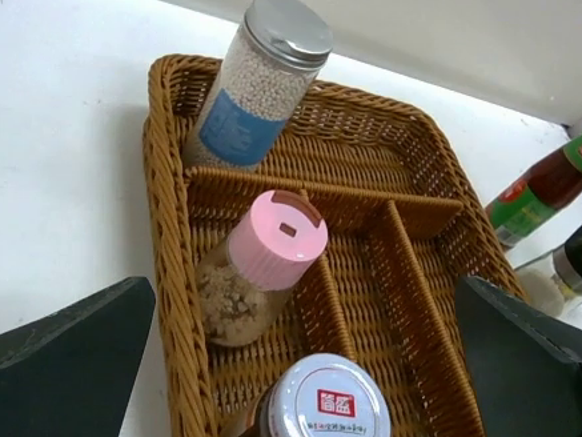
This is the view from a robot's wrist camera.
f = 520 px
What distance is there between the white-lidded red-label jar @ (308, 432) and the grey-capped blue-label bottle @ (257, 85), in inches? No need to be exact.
8in
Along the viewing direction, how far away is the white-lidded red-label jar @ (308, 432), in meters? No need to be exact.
0.23m
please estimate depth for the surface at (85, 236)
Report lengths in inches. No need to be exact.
14in
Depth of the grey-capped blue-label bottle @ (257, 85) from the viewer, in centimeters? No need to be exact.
34cm
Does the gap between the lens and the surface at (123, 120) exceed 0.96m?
no
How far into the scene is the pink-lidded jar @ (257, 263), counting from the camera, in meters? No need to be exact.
0.28m
